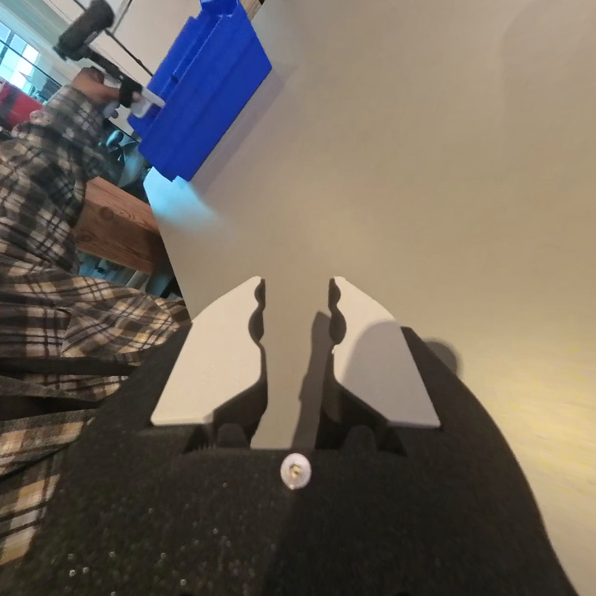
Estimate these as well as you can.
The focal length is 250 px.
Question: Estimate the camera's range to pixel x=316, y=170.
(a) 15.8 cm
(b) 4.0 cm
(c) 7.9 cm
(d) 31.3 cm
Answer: (d) 31.3 cm

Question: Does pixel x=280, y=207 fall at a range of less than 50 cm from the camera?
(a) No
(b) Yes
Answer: (b) Yes

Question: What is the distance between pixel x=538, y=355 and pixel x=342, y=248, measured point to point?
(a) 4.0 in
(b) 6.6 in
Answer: (b) 6.6 in

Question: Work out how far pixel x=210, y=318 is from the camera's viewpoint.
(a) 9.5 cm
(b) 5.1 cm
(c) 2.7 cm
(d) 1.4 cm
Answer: (a) 9.5 cm

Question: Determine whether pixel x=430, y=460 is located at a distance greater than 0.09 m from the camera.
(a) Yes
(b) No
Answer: (b) No

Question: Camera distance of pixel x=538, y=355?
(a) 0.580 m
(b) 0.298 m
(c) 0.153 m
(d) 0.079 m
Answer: (c) 0.153 m

